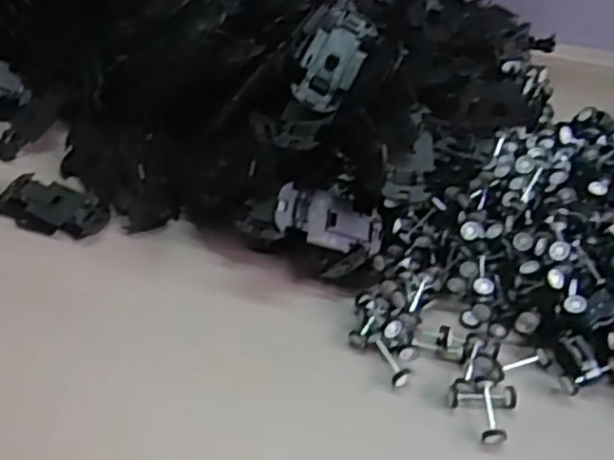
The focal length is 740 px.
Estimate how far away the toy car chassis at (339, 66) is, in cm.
41.4
